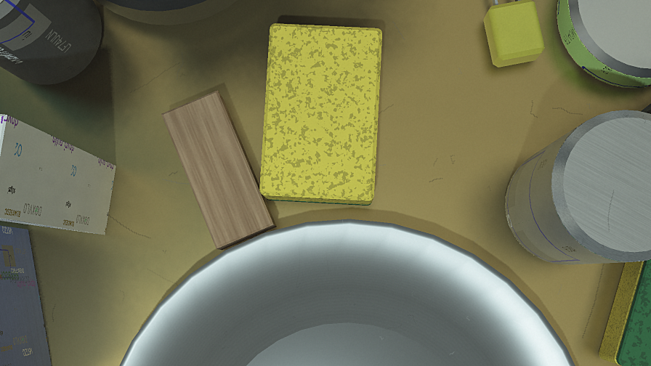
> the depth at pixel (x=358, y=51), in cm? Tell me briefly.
Pixel (x=358, y=51) sits about 47.5 cm away.
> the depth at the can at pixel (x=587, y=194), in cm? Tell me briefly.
The can at pixel (x=587, y=194) sits about 37.8 cm away.
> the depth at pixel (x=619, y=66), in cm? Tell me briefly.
Pixel (x=619, y=66) sits about 47.4 cm away.
